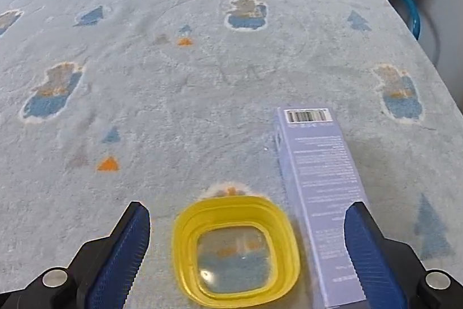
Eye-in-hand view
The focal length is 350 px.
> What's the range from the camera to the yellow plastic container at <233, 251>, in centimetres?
20.9 cm
